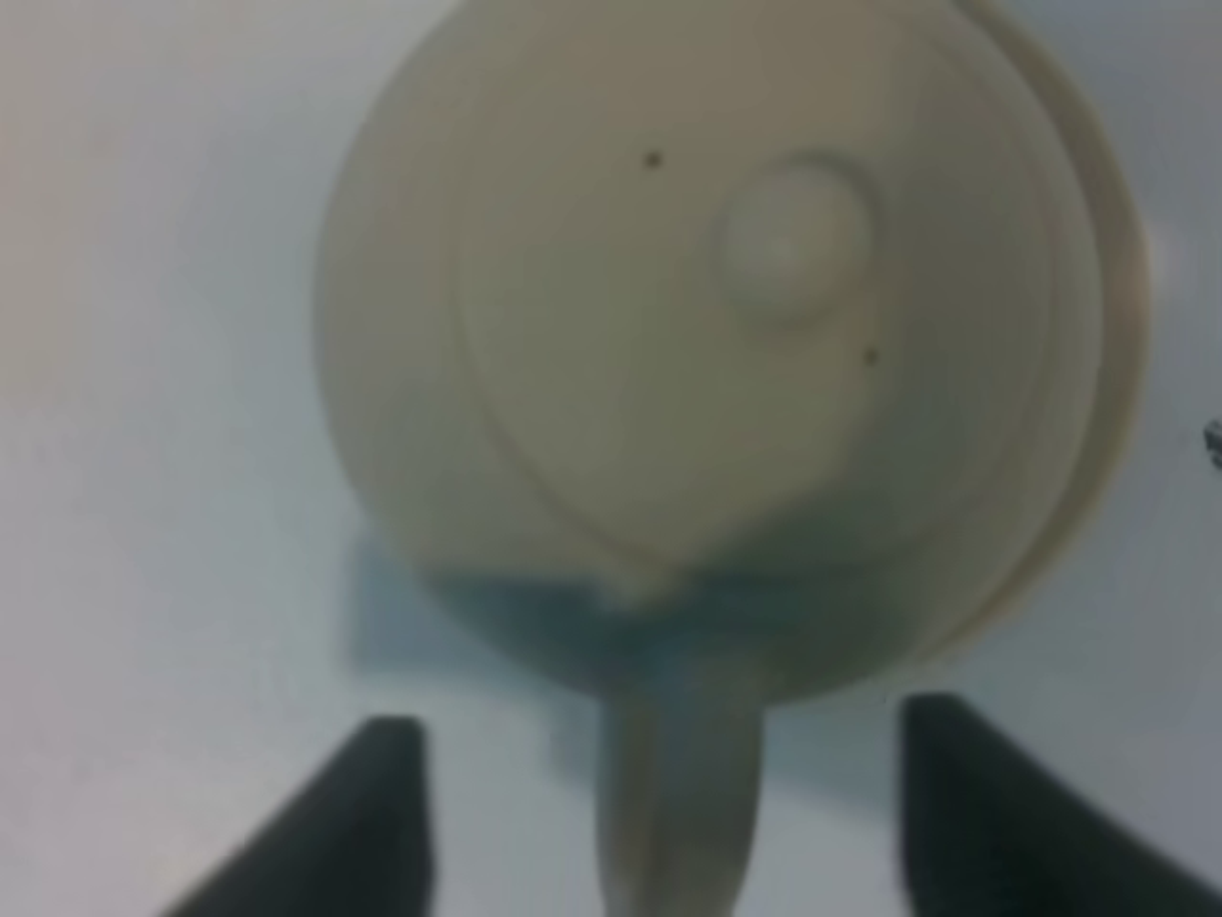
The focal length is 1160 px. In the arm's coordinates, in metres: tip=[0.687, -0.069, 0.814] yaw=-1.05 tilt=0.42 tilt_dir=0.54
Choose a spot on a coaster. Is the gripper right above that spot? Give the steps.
Coaster: at (1127, 287)
Spot straight below the gripper: (623, 677)
Error right in the image ≈ 0.073 m
Error up in the image ≈ 0.057 m
Image right, in the arm's axes = (cos(yaw), sin(yaw)) = (cos(-1.05), sin(-1.05)) = (0.498, -0.867)
Image up, in the arm's axes = (-sin(yaw), cos(yaw)) = (0.867, 0.498)
Move = error right × image right + error up × image up = 0.073 × (0.498, -0.867) + 0.057 × (0.867, 0.498) = (0.086, -0.035) m
Target = tip + move = (0.687, -0.069) + (0.086, -0.035) = (0.773, -0.104) m
Length of the move = √(0.086² + (-0.035)²) = 0.093 m
Lined up (within 0.02 m)? 0.093 ≥ 0.02, so no
